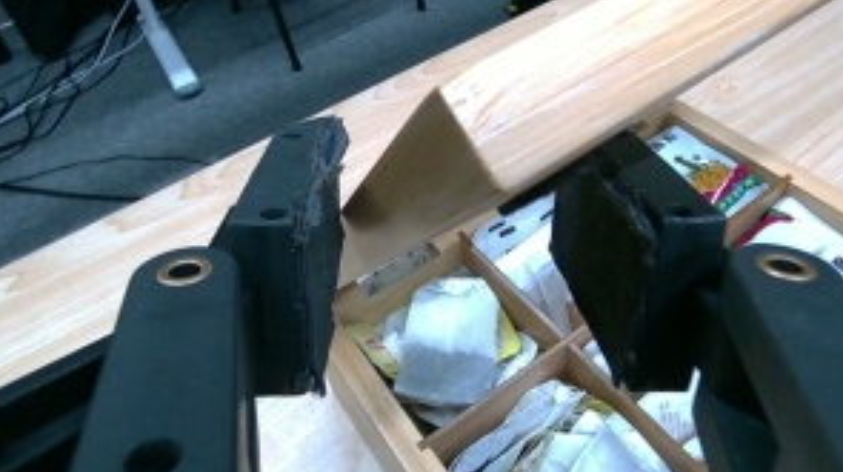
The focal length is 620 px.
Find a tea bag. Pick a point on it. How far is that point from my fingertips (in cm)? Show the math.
Where the fingertips would meet: pixel (464, 194), depth ≈ 11.2 cm
Tea bag: pixel (447, 344), depth ≈ 25.9 cm
Forward = object depth - fingertip depth = 25.9 - 11.2 = 14.7 cm
Right of the fingertips ≈ 0.6 cm
Down from the fingertips ≈ 6.5 cm
Total distance = √(forward² + right² + down²) = √(14.7² + 0.6² + 6.5²) = 16.1 cm
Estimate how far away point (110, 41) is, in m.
1.926
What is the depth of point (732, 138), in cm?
30.8
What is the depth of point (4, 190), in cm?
150.2
